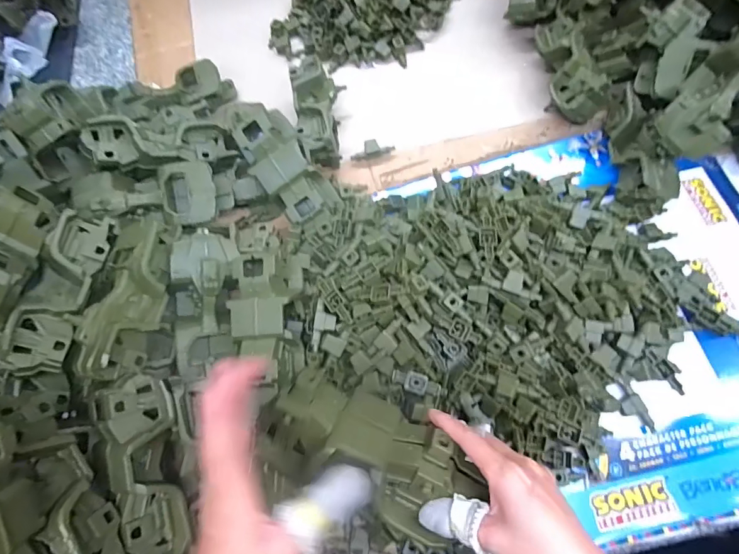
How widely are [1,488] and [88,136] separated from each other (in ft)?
1.273

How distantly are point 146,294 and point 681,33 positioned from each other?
0.735 meters

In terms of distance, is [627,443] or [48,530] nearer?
[48,530]

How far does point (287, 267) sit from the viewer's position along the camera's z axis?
530mm

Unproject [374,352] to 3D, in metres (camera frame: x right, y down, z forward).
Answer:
(0.006, 0.089, 0.505)

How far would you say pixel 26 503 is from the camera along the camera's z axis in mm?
329

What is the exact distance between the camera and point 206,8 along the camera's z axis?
2.633ft

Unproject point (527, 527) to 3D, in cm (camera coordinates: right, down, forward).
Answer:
(9.9, 15.7, 27.0)

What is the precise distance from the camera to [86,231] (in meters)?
0.483

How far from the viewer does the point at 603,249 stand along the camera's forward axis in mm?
528

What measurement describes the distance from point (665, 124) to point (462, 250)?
0.948 ft

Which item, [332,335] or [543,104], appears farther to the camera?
[543,104]

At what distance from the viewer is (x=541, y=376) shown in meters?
0.489

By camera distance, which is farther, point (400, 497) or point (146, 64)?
point (146, 64)

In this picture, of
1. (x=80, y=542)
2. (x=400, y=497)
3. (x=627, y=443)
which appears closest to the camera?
(x=400, y=497)

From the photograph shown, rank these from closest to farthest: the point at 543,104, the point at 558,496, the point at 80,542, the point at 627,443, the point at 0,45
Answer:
the point at 558,496 → the point at 80,542 → the point at 627,443 → the point at 543,104 → the point at 0,45

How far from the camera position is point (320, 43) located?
2.402ft

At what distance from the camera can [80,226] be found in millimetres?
479

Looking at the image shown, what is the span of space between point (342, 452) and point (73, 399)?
0.350m

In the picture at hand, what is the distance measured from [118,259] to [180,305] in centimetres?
8.7

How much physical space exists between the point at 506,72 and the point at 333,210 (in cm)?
39.0

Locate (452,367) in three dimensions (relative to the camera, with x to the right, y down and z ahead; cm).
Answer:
(9.7, 10.7, 50.5)

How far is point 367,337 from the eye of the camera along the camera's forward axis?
20.43 inches
